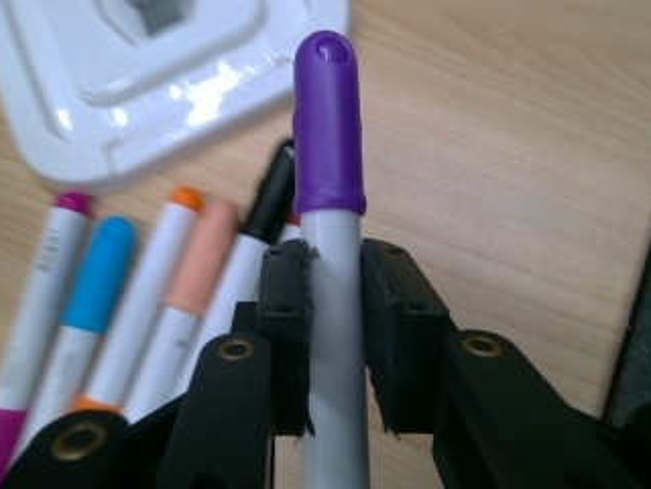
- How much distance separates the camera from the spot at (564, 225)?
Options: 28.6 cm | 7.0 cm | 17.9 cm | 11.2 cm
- 17.9 cm
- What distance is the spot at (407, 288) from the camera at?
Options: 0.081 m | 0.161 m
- 0.081 m
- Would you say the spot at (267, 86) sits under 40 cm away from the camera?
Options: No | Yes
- Yes
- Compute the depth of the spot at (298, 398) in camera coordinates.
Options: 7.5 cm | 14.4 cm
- 7.5 cm
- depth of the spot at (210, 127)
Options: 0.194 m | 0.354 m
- 0.194 m
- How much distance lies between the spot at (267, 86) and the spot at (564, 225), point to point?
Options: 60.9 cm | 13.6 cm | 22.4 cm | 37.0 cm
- 13.6 cm
